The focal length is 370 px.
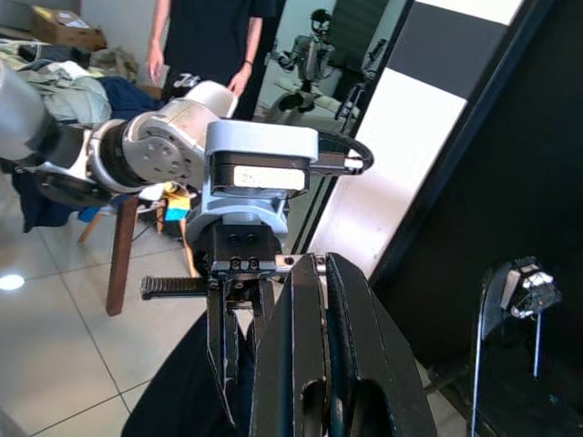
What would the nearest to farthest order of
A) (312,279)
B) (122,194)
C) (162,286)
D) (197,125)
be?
(312,279), (162,286), (197,125), (122,194)

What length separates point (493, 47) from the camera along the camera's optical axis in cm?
104.3

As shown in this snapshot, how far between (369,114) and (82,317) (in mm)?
1167

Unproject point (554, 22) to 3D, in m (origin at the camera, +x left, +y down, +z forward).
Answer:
(-0.738, -0.530, 1.032)

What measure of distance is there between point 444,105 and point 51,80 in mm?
1082

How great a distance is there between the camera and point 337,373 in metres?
0.070

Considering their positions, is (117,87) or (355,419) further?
(117,87)

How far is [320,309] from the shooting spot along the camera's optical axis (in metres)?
0.079

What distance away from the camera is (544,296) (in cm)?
97.3

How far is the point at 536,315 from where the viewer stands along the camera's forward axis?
103.2cm

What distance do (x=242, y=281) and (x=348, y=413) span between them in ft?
0.525

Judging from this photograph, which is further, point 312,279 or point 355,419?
point 312,279

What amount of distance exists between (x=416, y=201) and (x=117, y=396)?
1.070 metres

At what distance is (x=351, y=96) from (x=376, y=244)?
52.6 cm

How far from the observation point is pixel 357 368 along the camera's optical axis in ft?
0.218

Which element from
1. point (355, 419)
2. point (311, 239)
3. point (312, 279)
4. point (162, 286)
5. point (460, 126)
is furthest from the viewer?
point (311, 239)

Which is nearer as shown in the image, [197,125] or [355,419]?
[355,419]

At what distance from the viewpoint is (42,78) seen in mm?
877

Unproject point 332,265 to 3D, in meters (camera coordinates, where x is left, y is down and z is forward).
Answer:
(-0.011, 0.014, 0.095)

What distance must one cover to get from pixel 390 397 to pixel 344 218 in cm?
136.2

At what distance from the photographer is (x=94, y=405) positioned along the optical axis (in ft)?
3.194

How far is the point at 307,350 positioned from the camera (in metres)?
0.069

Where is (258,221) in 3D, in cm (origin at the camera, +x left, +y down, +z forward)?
(2.0, 0.6, 22.3)
